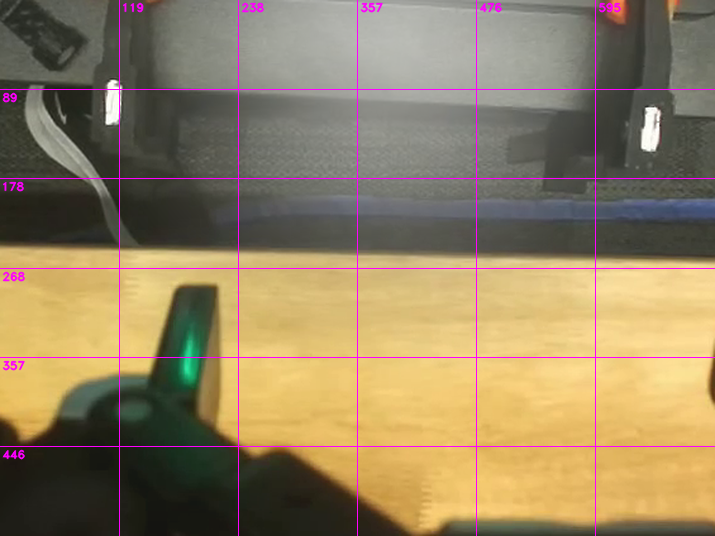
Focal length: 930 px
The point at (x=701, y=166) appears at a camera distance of 118.3 centimeters.
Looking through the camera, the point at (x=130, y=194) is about 115.6 centimeters away.
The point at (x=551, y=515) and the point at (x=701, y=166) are 86.6 centimeters apart.
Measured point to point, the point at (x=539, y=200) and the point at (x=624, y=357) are 77.6 centimeters apart.
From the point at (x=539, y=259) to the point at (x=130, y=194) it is 83.3 centimeters.
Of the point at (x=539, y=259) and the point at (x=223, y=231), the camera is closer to the point at (x=539, y=259).
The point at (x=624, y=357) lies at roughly 41.8 centimeters from the camera.
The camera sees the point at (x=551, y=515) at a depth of 42.4 centimeters.
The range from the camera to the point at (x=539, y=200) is 117.7 centimeters.
